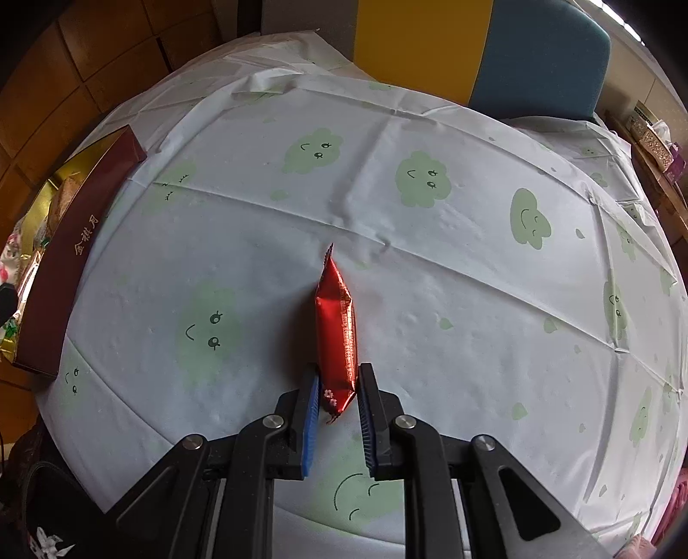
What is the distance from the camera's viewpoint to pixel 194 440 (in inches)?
2.48

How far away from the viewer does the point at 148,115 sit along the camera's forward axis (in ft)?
0.899

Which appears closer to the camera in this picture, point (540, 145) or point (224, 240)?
point (224, 240)

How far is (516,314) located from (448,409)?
77 millimetres

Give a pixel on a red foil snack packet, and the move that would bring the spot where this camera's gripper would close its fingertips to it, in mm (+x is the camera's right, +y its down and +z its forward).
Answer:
(336, 318), offset (-2, -29, -17)

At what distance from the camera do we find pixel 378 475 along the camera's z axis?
0.064m

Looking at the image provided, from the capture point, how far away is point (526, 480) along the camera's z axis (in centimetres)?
4.5

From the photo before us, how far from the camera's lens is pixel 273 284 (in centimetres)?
15.2

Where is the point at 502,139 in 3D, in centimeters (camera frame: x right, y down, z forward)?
(17.8, -17.4, 20.5)

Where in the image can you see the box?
(65, 254)

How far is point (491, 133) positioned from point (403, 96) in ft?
0.351

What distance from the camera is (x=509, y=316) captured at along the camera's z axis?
0.142 meters

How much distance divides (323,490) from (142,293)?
171 mm

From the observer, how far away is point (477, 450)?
0.060m

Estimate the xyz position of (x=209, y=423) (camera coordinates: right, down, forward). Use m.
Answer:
(-0.071, 0.067, 0.122)

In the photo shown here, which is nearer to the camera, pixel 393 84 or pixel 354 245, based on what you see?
pixel 354 245

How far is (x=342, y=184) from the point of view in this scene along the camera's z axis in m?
0.179

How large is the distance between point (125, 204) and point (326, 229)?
21.6cm
